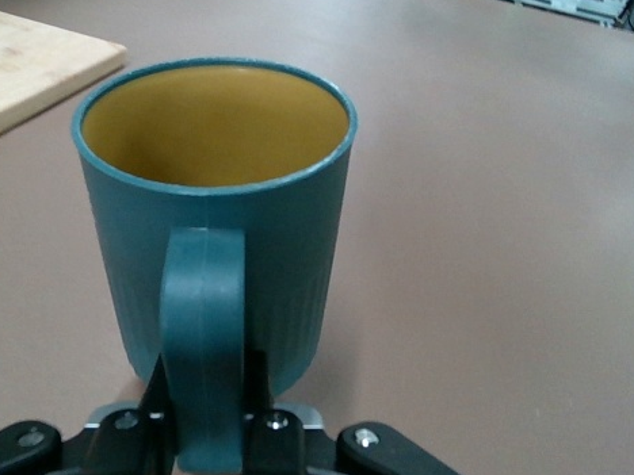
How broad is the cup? roughly 0.065 m
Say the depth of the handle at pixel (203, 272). roughly 0.110 m
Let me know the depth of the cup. roughly 0.188 m
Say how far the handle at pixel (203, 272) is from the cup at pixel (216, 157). roughly 0.082 m
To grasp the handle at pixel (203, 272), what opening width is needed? roughly 0.017 m
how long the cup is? roughly 0.109 m
